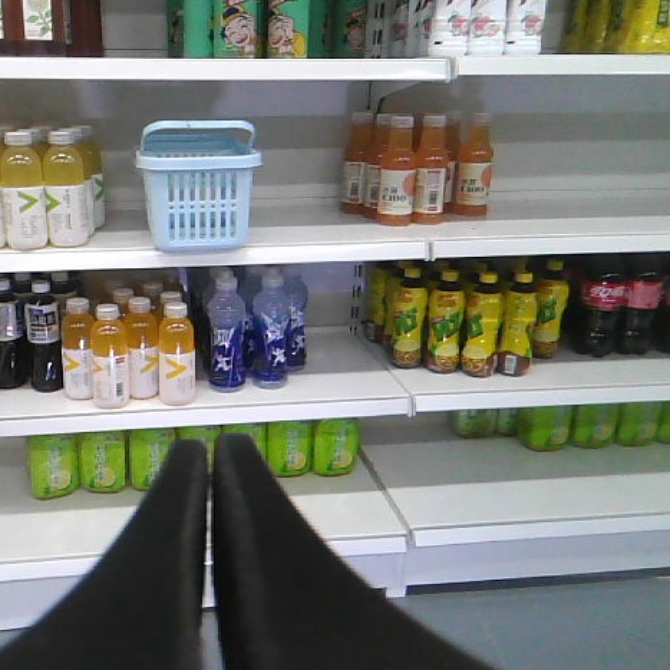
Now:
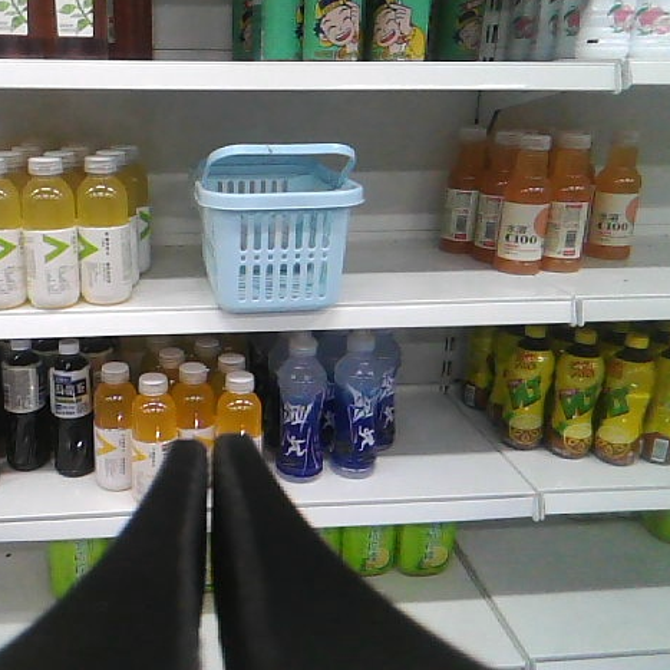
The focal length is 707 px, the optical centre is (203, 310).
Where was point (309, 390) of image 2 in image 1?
[231, 318]
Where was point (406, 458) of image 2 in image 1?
[314, 375]
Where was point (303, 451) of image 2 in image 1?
[228, 366]
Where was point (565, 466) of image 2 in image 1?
[438, 379]
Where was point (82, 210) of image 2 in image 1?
[48, 172]
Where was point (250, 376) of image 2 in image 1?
[184, 305]
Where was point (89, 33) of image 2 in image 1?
[49, 37]
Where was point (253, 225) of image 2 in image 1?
[177, 182]
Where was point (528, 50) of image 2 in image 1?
[402, 50]
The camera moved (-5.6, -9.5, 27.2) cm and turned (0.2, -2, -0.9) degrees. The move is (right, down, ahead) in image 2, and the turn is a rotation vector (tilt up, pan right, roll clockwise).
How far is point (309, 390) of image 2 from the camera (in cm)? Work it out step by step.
Same point in image 1: (231, 318)
Lens distortion: small
With the camera's turn undone = (231, 318) rotated by (-0.2, 2, 0.9) degrees = (256, 321)
Disparity in y = 321 - 390 = -69 px
Pixels from centre = 321 - 310 = 11 px
Depth = (focal length * move down - pixels from centre * move ahead) / disparity = (707 * (-9.5) - 11 * 27.2) / (-69) = (-6716.5 - 299.2) / (-69) = -7015.7 / (-69) = 101.7 cm
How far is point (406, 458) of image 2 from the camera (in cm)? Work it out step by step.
Same point in image 1: (314, 375)
Lens distortion: small
With the camera's turn undone = (314, 375) rotated by (-0.2, 2, 0.9) degrees = (338, 380)
Disparity in y = 380 - 458 = -78 px
Pixels from centre = 380 - 310 = 70 px
Depth = (focal length * move down - pixels from centre * move ahead) / disparity = (707 * (-9.5) - 70 * 27.2) / (-78) = (-6716.5 - 1904) / (-78) = -8620.5 / (-78) = 110.5 cm
